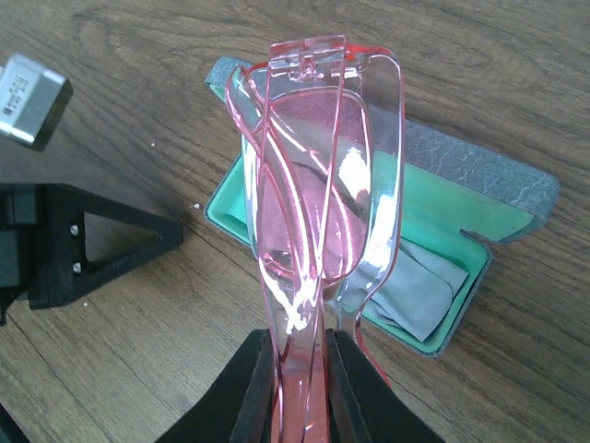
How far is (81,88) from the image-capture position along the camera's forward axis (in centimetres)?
31.9

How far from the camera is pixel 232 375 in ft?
0.22

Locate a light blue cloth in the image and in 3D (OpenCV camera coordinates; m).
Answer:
[429, 286], at (0.073, 0.035, 0.191)

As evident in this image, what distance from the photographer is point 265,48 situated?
0.909ft

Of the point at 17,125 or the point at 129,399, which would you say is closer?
the point at 17,125

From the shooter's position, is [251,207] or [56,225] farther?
[56,225]

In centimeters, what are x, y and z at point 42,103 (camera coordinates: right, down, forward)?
(-13.0, -6.1, 18.5)

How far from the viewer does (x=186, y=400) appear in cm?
22.1

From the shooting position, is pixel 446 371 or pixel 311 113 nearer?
pixel 311 113

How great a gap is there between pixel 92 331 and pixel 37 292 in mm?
79

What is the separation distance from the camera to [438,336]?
0.599ft

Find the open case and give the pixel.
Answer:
[433, 221]

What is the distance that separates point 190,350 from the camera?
0.23 meters

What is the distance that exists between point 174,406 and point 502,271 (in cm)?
21.0

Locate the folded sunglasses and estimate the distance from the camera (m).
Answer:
(313,175), 0.089 m

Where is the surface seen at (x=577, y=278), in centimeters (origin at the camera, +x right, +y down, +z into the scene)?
(14.8, 3.0, 18.5)

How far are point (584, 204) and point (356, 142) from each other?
178 millimetres

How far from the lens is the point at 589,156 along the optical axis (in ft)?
0.65

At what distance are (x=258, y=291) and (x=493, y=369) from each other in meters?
0.14

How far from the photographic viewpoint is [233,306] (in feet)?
0.75
